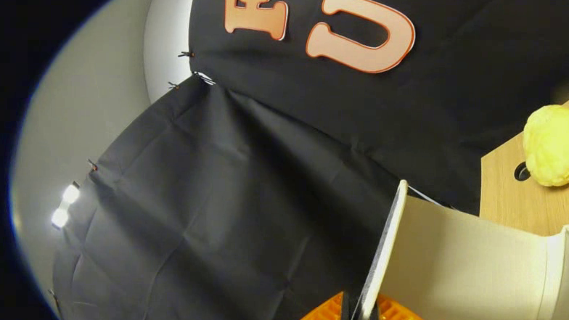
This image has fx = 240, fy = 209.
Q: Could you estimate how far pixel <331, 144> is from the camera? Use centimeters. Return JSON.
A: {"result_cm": 84.5}
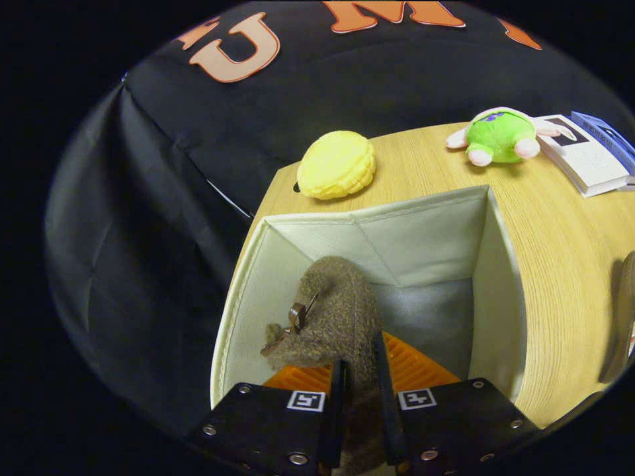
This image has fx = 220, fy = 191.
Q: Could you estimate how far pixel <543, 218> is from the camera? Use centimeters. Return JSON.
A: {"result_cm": 18.0}
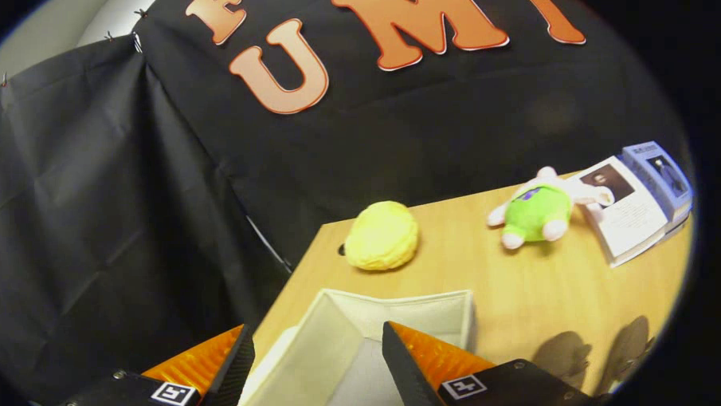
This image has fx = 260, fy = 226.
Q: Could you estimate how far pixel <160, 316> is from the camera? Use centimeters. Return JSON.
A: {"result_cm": 53.5}
